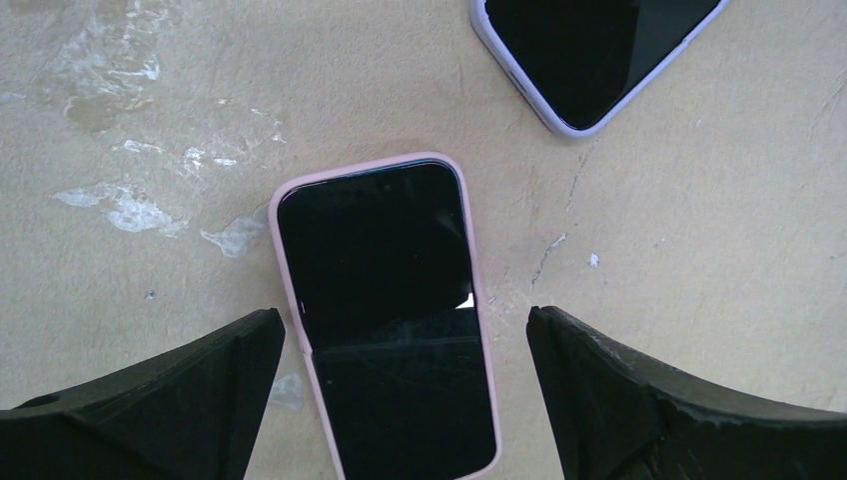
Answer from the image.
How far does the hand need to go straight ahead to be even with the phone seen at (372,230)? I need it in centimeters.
3.3 cm
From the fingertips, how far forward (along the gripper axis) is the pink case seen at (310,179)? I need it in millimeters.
43 mm
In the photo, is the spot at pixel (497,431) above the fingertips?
No
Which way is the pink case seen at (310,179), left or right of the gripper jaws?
Left
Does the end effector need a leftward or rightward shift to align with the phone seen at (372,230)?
Left
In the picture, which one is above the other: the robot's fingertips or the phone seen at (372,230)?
The phone seen at (372,230)
